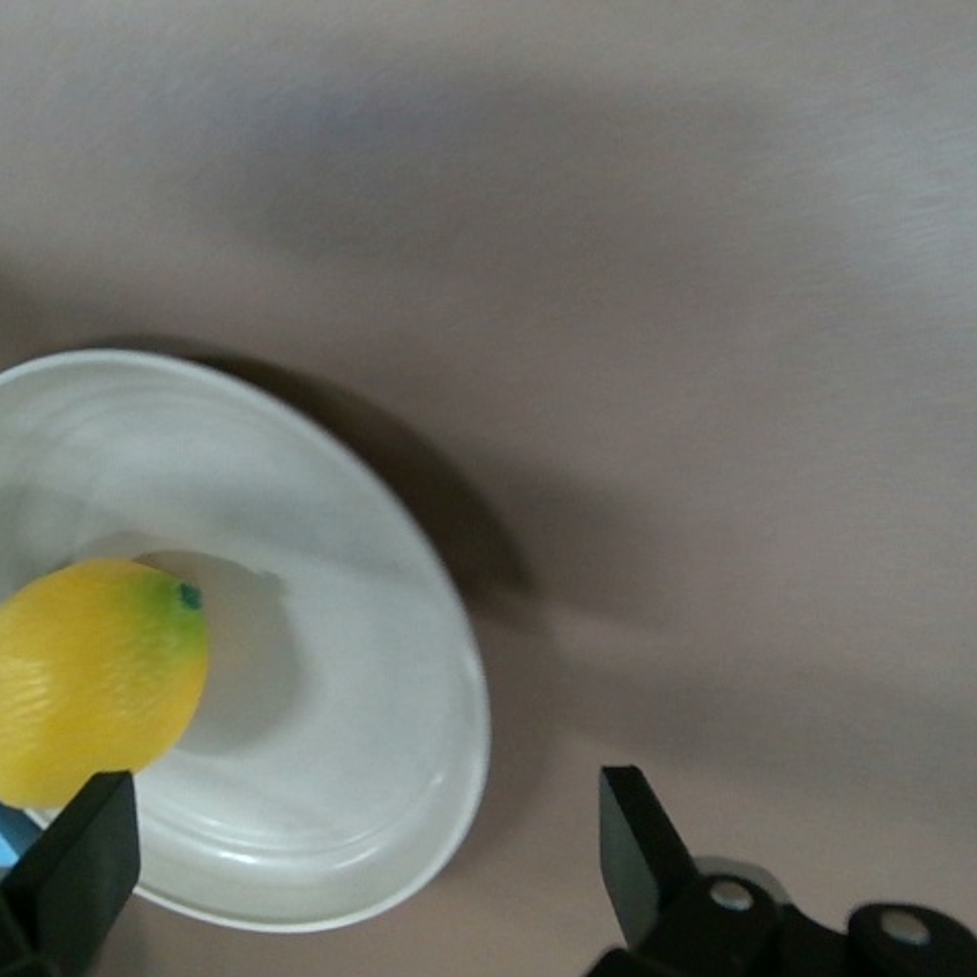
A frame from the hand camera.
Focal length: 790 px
[INFO] tool-frame planar gripper move to the lemon at (76, 680): 82 mm left; 3 mm up.
[INFO] the lemon at (76, 680) distance from viewpoint: 211 mm.
